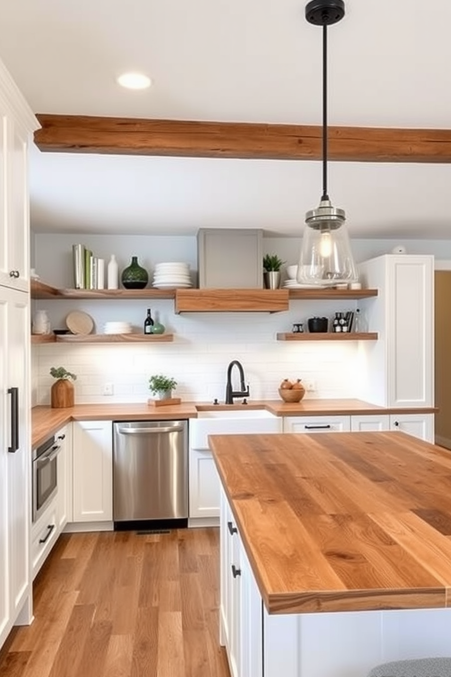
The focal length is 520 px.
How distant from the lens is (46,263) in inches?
175

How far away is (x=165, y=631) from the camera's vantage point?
2.53 metres

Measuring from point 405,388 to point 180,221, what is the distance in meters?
2.21

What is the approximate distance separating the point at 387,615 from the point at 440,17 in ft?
5.99

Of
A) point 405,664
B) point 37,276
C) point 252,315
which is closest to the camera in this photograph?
point 405,664

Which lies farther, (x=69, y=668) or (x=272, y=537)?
(x=69, y=668)

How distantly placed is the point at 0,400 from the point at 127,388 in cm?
241

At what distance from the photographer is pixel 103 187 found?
326 centimetres

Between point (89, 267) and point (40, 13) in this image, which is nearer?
point (40, 13)

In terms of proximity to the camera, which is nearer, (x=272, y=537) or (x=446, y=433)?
(x=272, y=537)

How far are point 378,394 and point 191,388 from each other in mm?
1579

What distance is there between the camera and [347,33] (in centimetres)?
178

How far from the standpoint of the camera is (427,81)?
2105 millimetres

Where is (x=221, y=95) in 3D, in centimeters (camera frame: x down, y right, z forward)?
(-105, -2, 224)

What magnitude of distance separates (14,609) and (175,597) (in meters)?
0.89

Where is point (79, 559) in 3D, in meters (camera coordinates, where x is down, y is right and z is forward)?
(1.45, -0.96, 3.41)

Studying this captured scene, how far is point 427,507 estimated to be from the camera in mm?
1415

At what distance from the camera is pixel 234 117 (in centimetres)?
247

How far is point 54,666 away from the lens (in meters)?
2.26

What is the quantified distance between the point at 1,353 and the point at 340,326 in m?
3.06

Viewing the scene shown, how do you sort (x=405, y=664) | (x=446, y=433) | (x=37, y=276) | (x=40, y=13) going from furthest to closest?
(x=446, y=433)
(x=37, y=276)
(x=40, y=13)
(x=405, y=664)

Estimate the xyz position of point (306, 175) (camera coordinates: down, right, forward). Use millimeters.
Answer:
(-977, 487, 3116)

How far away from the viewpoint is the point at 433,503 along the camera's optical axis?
1.45 meters
